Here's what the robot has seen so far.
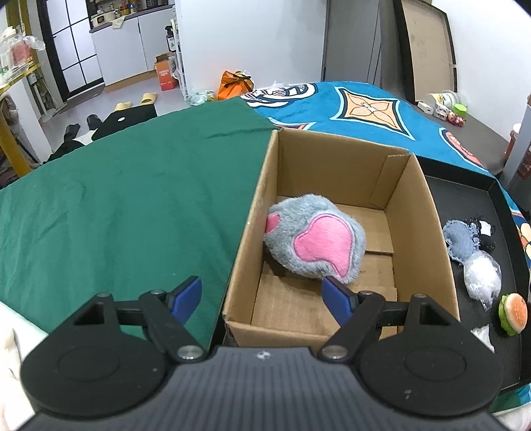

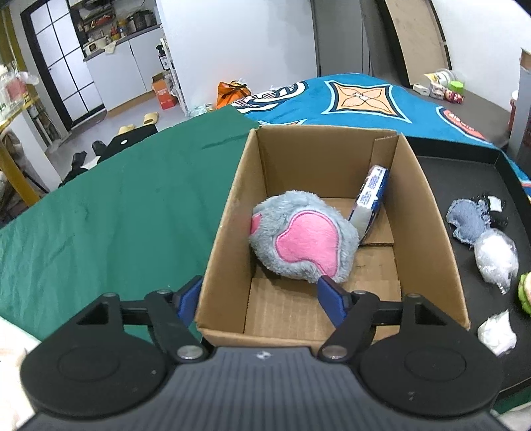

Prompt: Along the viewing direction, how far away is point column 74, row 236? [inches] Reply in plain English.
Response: Close to 13.5 inches.

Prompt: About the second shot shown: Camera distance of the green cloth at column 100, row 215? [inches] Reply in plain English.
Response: About 14.2 inches.

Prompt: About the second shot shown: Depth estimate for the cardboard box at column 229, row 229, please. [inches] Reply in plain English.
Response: Maybe 6.2 inches.

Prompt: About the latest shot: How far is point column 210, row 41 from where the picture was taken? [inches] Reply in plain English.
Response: The camera is 44.6 inches from point column 210, row 41.

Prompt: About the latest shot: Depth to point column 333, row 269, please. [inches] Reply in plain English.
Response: The camera is 6.7 inches from point column 333, row 269.

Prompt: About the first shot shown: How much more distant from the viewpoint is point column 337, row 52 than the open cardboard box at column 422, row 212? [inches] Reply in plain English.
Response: My estimate is 41.7 inches.

